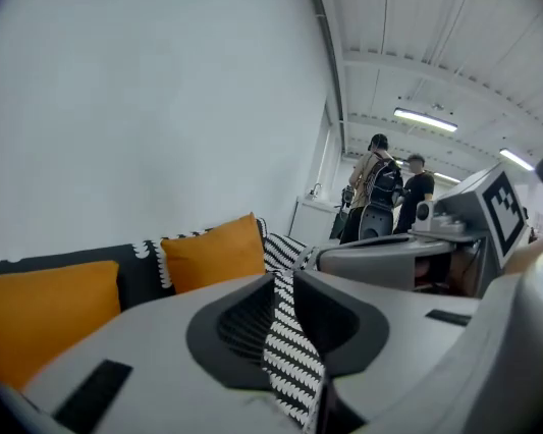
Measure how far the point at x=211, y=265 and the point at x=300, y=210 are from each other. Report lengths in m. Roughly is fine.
1.36 meters

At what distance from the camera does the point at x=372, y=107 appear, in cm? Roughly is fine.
215 centimeters

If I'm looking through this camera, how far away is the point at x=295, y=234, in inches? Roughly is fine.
68 inches

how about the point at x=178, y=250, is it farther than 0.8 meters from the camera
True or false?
False

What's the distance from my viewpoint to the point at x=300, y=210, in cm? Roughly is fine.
168 centimeters

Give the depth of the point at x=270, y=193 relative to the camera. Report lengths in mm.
1075 millimeters

